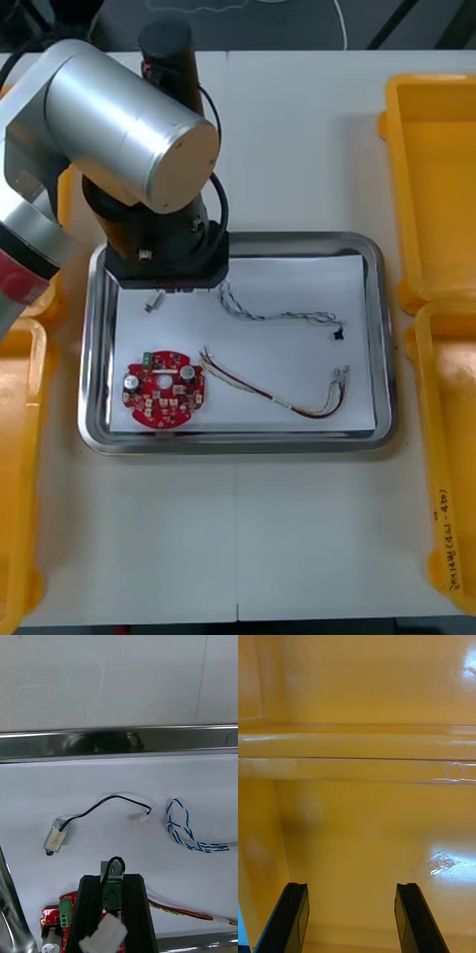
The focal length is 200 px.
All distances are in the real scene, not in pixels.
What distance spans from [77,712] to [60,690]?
0.014 meters

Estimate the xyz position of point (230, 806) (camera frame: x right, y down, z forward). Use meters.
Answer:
(0.087, 0.013, 0.145)

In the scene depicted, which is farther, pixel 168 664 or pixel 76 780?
pixel 76 780

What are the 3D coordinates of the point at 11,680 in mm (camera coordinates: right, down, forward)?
(-54, -58, 102)

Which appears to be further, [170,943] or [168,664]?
[170,943]

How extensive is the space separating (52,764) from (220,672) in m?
0.111

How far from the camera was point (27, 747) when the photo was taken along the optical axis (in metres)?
0.089

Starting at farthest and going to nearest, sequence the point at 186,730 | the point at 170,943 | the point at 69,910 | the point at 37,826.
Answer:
1. the point at 170,943
2. the point at 69,910
3. the point at 37,826
4. the point at 186,730

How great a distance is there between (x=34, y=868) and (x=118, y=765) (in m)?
0.106

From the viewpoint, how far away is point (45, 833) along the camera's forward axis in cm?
14.1

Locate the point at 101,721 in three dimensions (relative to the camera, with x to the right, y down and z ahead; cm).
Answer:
(-0.8, -4.0, 11.5)

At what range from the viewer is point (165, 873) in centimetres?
17.0

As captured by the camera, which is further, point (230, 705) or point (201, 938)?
point (201, 938)

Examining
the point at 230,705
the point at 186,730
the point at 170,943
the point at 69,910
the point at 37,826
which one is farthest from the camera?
the point at 170,943

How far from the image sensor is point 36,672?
102 mm

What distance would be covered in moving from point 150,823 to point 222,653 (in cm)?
11.3

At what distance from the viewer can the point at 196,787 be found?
13.6 centimetres

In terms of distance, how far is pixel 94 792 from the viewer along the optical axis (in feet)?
0.430

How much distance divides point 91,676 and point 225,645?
7.4cm

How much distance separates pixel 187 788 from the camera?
136 mm

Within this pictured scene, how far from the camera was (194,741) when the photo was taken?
9.4 centimetres

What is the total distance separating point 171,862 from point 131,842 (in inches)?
1.68

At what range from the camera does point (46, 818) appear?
136mm
